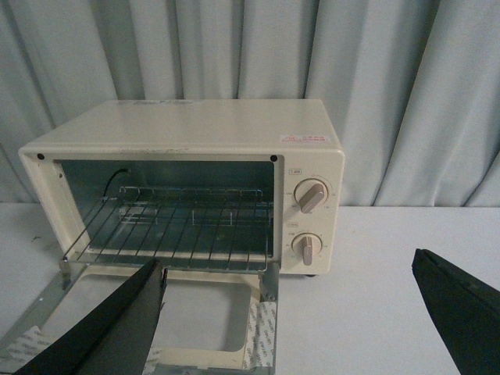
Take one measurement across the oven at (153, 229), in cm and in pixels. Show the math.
Physical span ≈ 35.7 cm
Endpoints: (50, 221), (332, 244)
Apparent span = √((332 − 50)² + (244 − 221)²) = 283 px
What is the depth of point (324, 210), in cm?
35.1
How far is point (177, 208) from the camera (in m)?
0.524
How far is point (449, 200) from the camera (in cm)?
59.0
